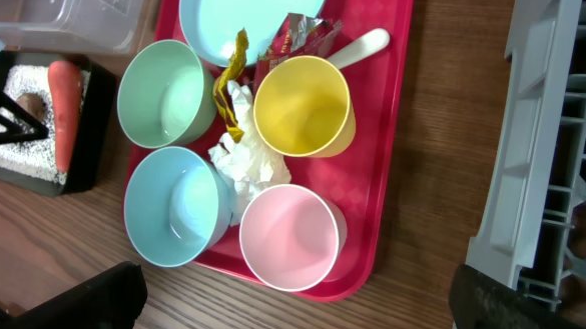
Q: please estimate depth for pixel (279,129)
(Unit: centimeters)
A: 27.9
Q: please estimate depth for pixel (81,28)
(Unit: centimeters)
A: 36.5
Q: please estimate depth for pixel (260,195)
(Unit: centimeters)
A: 24.1
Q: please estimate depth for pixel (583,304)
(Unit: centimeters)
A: 23.5
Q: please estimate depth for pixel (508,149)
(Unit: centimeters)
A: 21.7
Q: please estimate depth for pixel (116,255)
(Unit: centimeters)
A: 40.5
